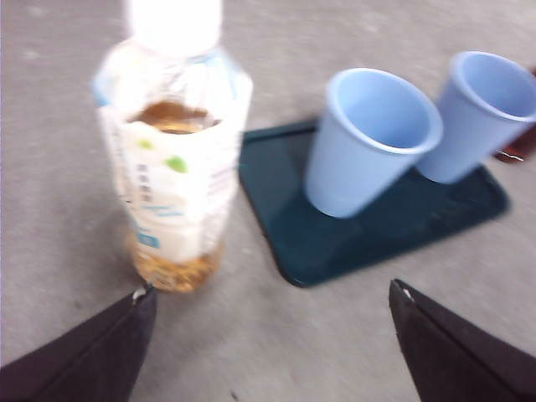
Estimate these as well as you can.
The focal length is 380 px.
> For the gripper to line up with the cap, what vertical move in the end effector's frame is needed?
up: 8.0 cm
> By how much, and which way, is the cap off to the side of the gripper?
left: 3.4 cm
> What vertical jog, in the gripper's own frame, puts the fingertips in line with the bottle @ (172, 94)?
up: 5.8 cm
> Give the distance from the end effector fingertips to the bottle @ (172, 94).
approximately 8.4 cm
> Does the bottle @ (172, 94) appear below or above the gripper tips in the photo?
above
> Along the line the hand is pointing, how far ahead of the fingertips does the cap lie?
approximately 3.6 cm
